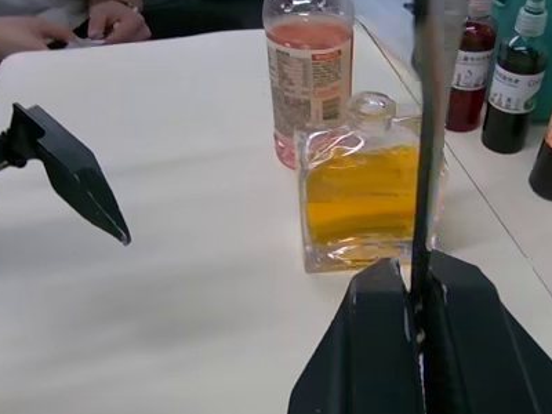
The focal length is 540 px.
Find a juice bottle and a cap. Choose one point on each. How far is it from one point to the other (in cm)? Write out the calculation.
Juice bottle: pixel (308, 8), depth ~ 36.1 cm
Cap: pixel (531, 18), depth ~ 39.5 cm
Gap across the image ~ 16.1 cm
Depth gap = 39.5 - 36.1 = 3.4 cm
Total distance = sqrt(gap across the image**2 + depth gap**2) = sqrt(16.1**2 + 3.4**2) = 16.5 cm
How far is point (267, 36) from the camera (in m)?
0.379
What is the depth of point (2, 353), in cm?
30.7
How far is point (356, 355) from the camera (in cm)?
6.6
